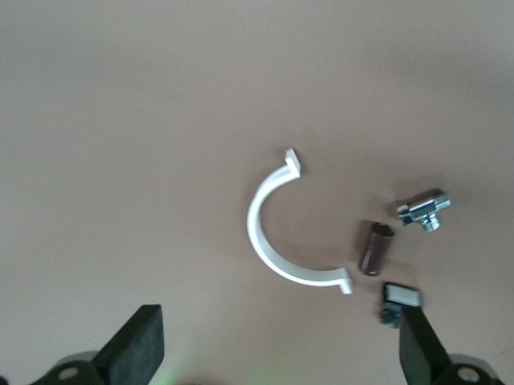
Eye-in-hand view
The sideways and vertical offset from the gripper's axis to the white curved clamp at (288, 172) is 11mm to the left and 41mm up.
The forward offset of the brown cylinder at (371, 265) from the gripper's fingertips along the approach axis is 317mm.
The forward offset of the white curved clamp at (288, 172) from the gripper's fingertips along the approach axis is 299mm.
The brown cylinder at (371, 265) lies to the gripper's right.
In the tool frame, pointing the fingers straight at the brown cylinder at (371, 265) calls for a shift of 88mm to the right and 73mm down.
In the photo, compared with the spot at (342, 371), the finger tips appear higher.
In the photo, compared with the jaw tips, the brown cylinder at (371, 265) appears higher.
